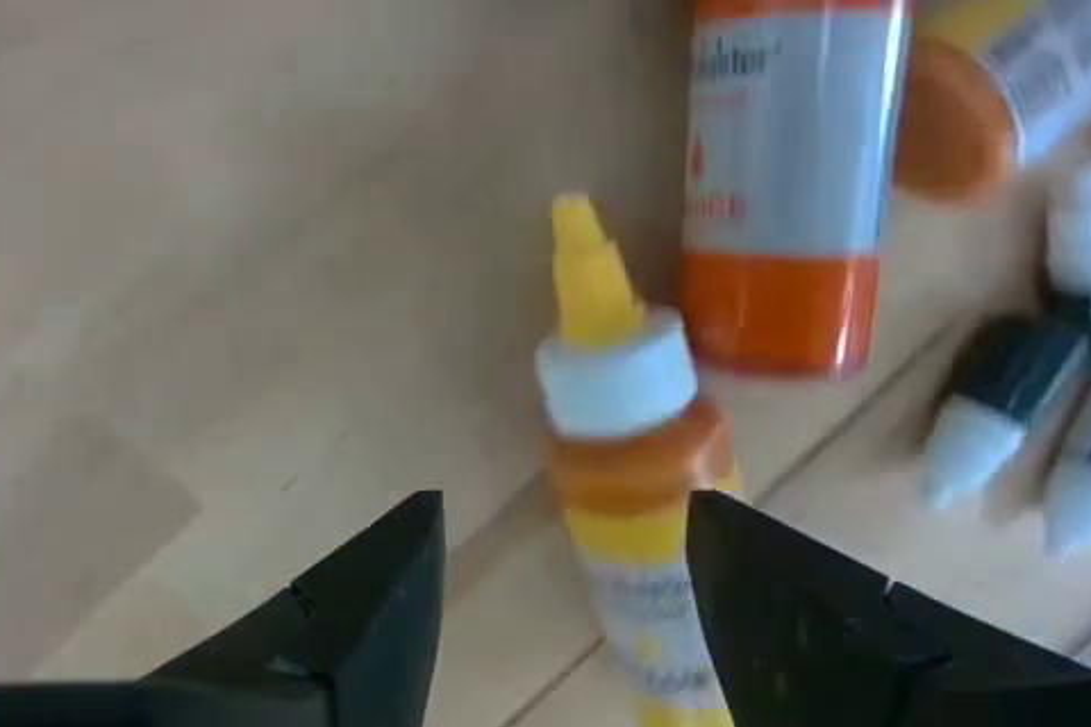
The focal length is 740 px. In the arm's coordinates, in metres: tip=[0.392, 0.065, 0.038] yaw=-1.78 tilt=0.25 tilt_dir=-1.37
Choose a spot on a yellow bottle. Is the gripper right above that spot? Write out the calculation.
Yellow bottle: at (617, 464)
Going straight down, the gripper lands at: (511, 436)
Error right in the image ≈ 0.013 m
Error up in the image ≈ 0.003 m
Image right, in the arm's axes = (cos(yaw), sin(yaw)) = (cos(-1.78), sin(-1.78)) = (-0.208, -0.978)
Image up, in the arm's axes = (-sin(yaw), cos(yaw)) = (0.978, -0.208)
Move = error right × image right + error up × image up = 0.013 × (-0.208, -0.978) + 0.003 × (0.978, -0.208) = (0.000, -0.013) m
Target = tip + move = (0.392, 0.065) + (0.000, -0.013) = (0.392, 0.052) m
Length of the move = √(0.000² + (-0.013)²) = 0.013 m
Lined up (within 0.02 m)? 0.013 < 0.02, so yes
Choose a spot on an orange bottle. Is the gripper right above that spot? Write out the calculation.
Orange bottle: at (785, 194)
Going straight down, the gripper lands at: (511, 436)
Error right in the image ≈ 0.040 m
Error up in the image ≈ 0.049 m
Image right, in the arm's axes = (cos(yaw), sin(yaw)) = (cos(-1.78), sin(-1.78)) = (-0.208, -0.978)
Image up, in the arm's axes = (-sin(yaw), cos(yaw)) = (0.978, -0.208)
Move = error right × image right + error up × image up = 0.040 × (-0.208, -0.978) + 0.049 × (0.978, -0.208) = (0.040, -0.049) m
Target = tip + move = (0.392, 0.065) + (0.040, -0.049) = (0.432, 0.016) m
Length of the move = √(0.040² + (-0.049)²) = 0.063 m
Lined up (within 0.02 m)? 0.063 ≥ 0.02, so no
